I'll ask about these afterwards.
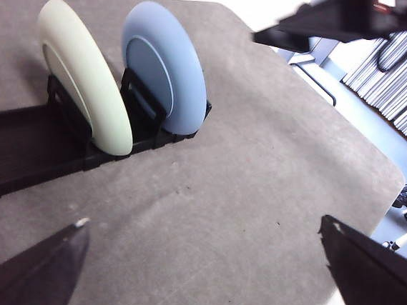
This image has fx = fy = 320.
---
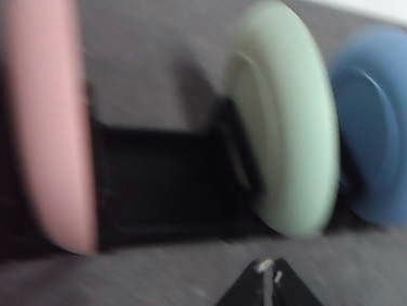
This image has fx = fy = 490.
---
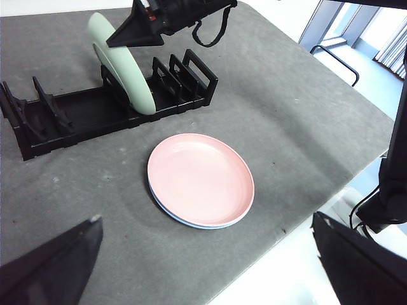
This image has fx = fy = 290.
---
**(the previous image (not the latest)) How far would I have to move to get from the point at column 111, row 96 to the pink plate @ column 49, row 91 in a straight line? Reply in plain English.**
Going straight from the point at column 111, row 96 to the pink plate @ column 49, row 91 covers 26.2 cm.

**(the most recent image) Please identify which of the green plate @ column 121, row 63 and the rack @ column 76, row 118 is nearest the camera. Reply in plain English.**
Measured from the camera, the closer of the green plate @ column 121, row 63 and the rack @ column 76, row 118 is the green plate.

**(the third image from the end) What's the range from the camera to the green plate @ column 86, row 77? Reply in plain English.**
The green plate @ column 86, row 77 is at a depth of 32.4 cm.

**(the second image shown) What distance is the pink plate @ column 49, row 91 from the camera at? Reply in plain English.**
The distance from the camera to the pink plate @ column 49, row 91 is 24.1 cm.

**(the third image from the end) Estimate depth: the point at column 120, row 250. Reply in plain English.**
The camera is separated from the point at column 120, row 250 by 39.3 cm.

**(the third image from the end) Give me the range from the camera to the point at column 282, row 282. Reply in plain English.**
Judging by eye, the point at column 282, row 282 is 46.9 cm from the camera.

